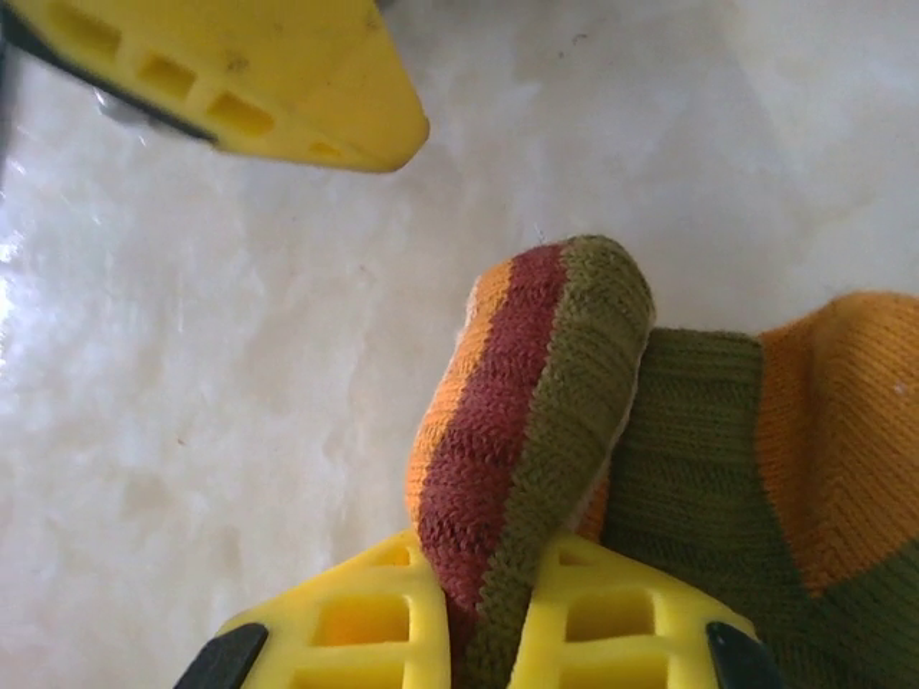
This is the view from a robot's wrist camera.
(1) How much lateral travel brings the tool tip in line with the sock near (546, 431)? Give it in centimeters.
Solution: right: 1.1 cm
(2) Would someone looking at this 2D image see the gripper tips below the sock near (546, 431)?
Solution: yes
